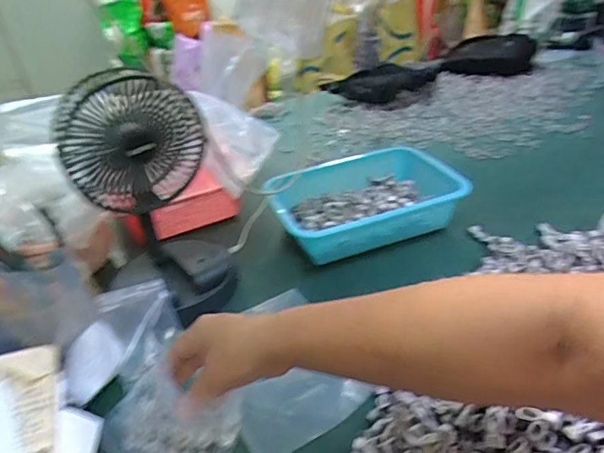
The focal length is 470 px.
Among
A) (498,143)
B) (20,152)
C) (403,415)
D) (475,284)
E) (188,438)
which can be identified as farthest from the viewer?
(498,143)

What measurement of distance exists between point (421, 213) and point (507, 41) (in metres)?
0.619

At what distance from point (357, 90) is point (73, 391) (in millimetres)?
901

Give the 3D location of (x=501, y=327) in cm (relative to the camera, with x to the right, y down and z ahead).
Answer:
(11.7, 5.9, 27.6)

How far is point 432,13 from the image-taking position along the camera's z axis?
2.175m

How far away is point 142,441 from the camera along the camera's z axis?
444mm

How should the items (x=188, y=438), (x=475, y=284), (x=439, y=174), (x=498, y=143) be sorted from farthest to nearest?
(x=498, y=143) → (x=439, y=174) → (x=188, y=438) → (x=475, y=284)

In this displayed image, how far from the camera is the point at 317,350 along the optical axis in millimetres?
339

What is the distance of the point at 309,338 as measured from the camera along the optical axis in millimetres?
337

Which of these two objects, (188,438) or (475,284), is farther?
(188,438)

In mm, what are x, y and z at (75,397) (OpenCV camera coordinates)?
(-227, 172, 472)

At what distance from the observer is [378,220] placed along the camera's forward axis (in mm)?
622

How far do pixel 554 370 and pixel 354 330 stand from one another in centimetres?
12.0

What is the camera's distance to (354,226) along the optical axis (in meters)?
0.617

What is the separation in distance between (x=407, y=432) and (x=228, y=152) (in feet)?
1.679

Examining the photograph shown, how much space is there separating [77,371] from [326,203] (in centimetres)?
41.8

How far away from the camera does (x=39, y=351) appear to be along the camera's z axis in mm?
401

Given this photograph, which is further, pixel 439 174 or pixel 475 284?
pixel 439 174

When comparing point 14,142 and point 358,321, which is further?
point 14,142

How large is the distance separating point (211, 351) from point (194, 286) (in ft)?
0.867

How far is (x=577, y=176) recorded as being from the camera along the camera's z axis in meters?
0.752

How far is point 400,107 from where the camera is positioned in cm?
107.9

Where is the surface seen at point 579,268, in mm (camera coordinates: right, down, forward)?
(300, 45, 510)
